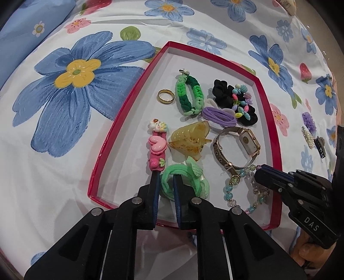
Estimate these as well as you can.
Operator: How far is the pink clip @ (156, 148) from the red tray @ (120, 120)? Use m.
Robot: 0.047
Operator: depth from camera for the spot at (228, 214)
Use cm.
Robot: 6.1
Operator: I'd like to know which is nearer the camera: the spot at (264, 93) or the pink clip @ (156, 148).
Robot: pink clip @ (156, 148)
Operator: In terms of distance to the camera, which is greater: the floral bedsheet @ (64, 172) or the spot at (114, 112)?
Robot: spot at (114, 112)
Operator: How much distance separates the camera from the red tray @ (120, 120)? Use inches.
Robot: 5.1
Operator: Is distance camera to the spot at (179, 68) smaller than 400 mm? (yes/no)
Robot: Yes.
